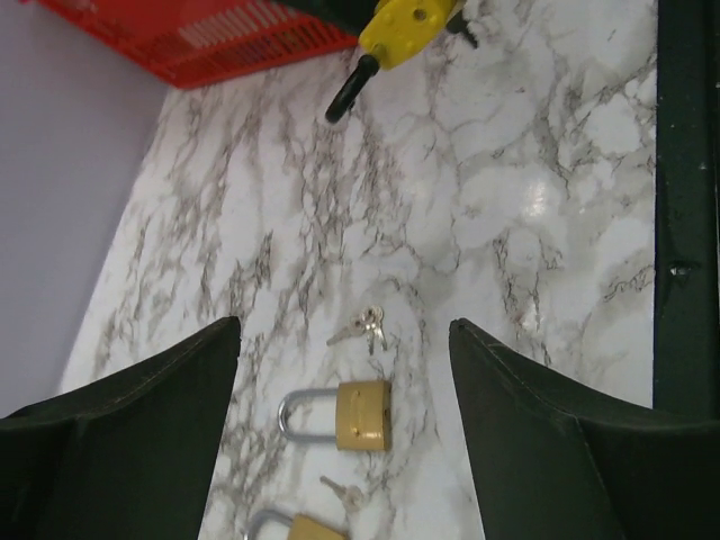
| forward fingertip travel left to the padlock seen at (363, 422) (centimeters) | 5.9 |
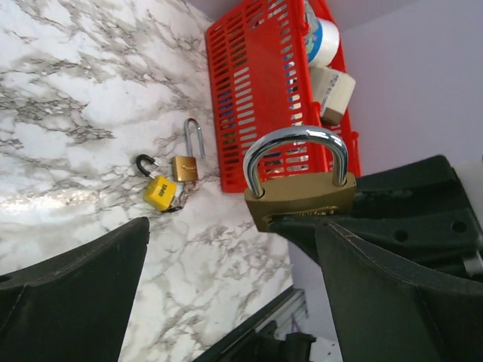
| forward fingertip travel left to the padlock seen at (322, 192) (centimeters) | 2.5 |
